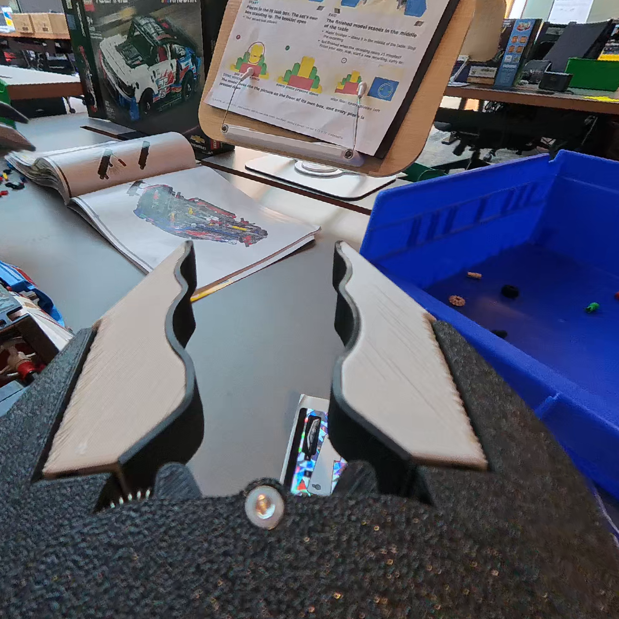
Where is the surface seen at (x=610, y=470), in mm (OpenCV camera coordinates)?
(137, 72, 191)

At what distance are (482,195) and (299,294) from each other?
18.7 centimetres

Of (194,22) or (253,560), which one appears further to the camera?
(194,22)

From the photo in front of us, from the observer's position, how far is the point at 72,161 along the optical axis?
385 mm

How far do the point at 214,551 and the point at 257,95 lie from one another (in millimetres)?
545

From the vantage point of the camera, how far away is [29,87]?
0.716 metres

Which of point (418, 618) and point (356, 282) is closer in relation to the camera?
point (418, 618)

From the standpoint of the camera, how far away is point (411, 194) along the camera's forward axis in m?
0.269

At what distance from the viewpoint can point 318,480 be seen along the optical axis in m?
0.194

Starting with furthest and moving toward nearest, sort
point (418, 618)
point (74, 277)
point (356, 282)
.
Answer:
point (74, 277) → point (356, 282) → point (418, 618)

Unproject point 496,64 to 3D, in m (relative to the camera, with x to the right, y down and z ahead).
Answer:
(0.739, -1.003, 1.452)

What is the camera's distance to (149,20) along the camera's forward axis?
0.550 meters

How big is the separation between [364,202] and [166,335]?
46.1cm

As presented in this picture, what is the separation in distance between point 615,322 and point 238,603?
38.9 cm

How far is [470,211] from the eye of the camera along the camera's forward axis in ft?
1.088

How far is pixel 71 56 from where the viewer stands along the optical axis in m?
3.258

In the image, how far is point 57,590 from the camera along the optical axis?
0.141 ft
